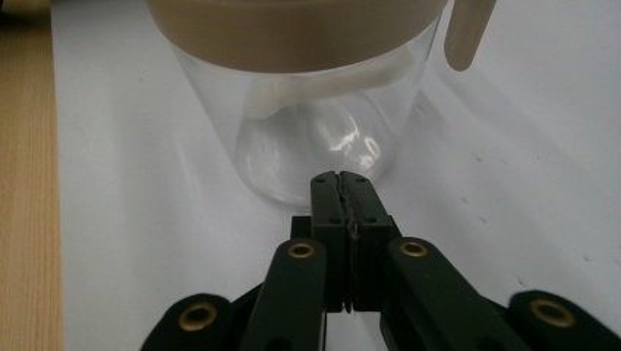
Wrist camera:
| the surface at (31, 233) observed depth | 5.5 inches |
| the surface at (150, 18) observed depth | 8.1 inches |
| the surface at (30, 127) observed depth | 6.7 inches |
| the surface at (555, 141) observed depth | 5.7 inches |
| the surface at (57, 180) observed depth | 5.9 inches |
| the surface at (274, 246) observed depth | 5.0 inches |
